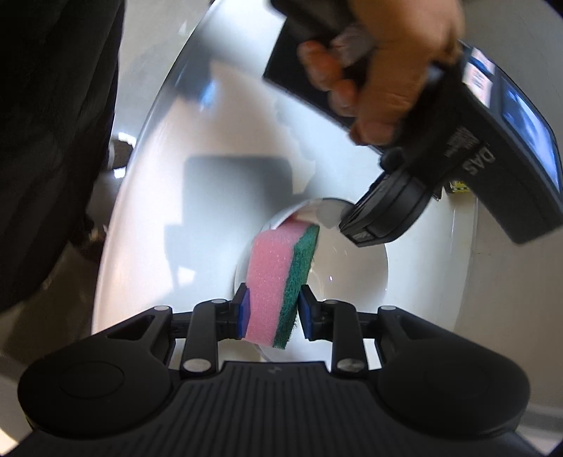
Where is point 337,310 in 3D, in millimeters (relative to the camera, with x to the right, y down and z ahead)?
(22, 31, 91)

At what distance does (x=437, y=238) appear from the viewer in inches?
14.96

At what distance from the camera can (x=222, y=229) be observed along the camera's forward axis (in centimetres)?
21.4

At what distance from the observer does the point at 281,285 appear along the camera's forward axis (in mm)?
128

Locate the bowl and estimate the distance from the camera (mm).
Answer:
[352,274], 261 mm

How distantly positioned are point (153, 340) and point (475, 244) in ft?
1.936

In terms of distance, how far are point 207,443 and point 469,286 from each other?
0.578m

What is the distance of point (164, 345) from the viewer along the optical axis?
0.242 ft

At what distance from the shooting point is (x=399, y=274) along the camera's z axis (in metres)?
0.330

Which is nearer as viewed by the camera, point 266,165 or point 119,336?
point 119,336

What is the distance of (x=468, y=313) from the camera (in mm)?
414

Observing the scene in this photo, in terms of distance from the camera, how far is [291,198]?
243mm

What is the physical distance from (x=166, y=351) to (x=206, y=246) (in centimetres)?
13.7

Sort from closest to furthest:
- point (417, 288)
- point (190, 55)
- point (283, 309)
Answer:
1. point (283, 309)
2. point (190, 55)
3. point (417, 288)

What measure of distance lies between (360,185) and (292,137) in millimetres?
98

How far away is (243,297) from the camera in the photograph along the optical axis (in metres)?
0.117

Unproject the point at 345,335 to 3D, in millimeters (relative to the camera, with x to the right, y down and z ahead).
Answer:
(20, 33, 72)

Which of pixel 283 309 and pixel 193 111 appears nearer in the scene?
pixel 283 309
